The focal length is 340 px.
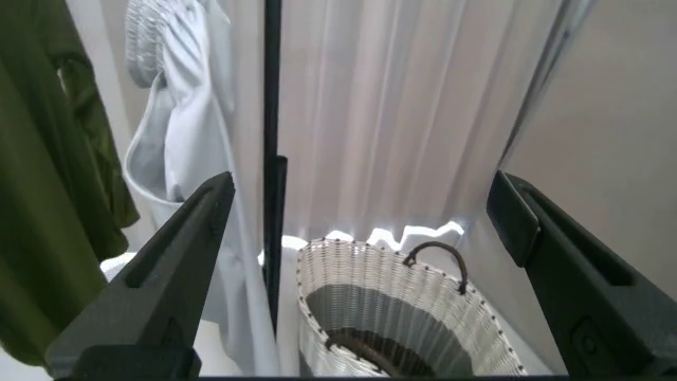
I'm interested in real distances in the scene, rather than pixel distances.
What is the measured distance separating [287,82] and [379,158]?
1.657 ft

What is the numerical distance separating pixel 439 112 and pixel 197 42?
48.35 inches

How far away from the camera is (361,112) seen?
125.8 centimetres

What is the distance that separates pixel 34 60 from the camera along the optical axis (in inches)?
16.85

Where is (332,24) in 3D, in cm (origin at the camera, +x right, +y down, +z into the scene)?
(-0.9, -50.9, 104.6)

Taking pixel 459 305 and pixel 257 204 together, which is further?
pixel 257 204

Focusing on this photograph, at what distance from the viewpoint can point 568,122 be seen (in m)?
1.198

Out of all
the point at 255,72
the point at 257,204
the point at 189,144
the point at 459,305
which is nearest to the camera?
the point at 189,144

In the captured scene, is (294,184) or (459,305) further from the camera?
(294,184)

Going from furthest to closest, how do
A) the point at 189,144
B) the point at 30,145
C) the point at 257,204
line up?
1. the point at 257,204
2. the point at 30,145
3. the point at 189,144

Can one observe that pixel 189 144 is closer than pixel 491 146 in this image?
Yes

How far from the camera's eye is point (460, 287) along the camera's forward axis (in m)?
0.765

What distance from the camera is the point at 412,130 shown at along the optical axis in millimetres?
1370

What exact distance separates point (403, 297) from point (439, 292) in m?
0.108

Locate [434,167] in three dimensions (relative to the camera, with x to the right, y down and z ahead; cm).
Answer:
(43.9, -9.9, 151.9)

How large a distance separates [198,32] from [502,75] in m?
1.371

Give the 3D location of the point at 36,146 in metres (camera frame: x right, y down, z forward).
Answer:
(-0.380, -0.055, 0.425)

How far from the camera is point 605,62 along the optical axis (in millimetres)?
1086

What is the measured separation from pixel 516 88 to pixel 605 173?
510mm

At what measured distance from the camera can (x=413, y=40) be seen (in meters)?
1.159

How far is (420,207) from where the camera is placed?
1.654 meters

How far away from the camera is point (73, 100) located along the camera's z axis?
0.500 metres

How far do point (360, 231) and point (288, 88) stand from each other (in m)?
0.771
